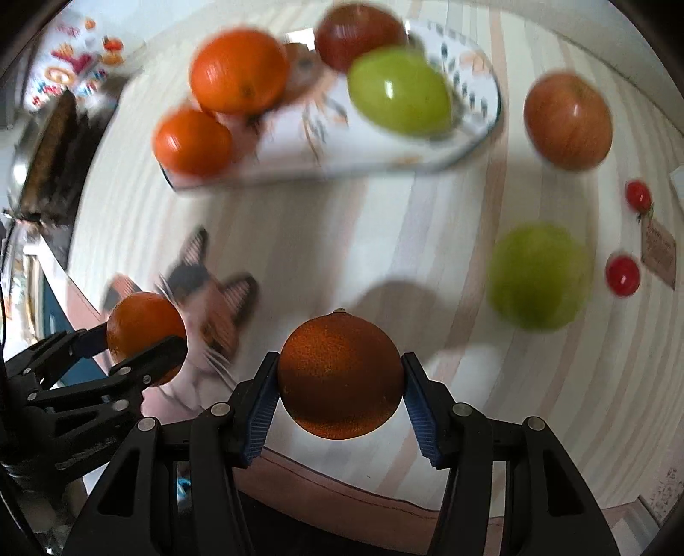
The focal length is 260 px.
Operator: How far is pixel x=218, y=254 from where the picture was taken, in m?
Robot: Maybe 0.190 m.
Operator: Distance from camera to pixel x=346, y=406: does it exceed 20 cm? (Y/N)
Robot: N
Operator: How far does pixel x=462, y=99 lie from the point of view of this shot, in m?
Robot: 0.127 m, roughly.
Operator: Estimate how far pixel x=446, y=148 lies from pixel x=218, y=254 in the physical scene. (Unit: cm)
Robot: Approximately 17.5 cm.
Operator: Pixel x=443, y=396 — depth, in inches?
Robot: Estimated at 3.3 in.
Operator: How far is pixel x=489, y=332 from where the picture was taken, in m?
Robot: It's about 0.139 m away.
